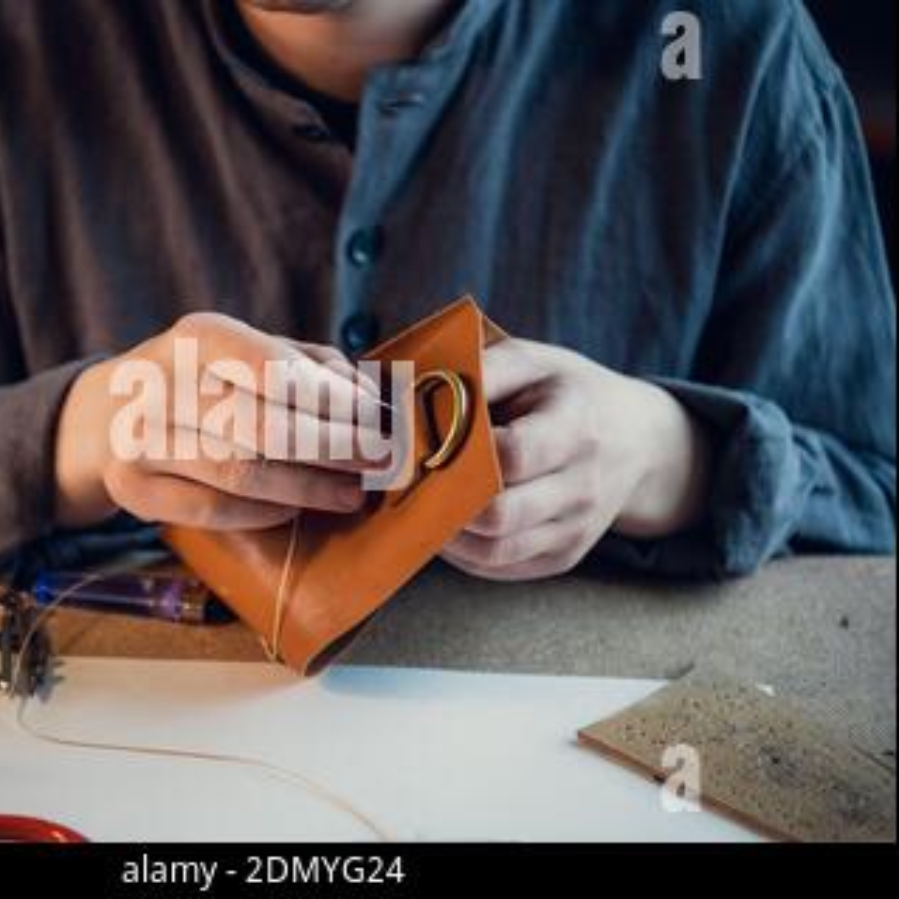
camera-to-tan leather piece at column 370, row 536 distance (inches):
32.8
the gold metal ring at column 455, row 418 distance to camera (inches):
31.1
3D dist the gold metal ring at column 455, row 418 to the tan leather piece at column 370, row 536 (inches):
2.9
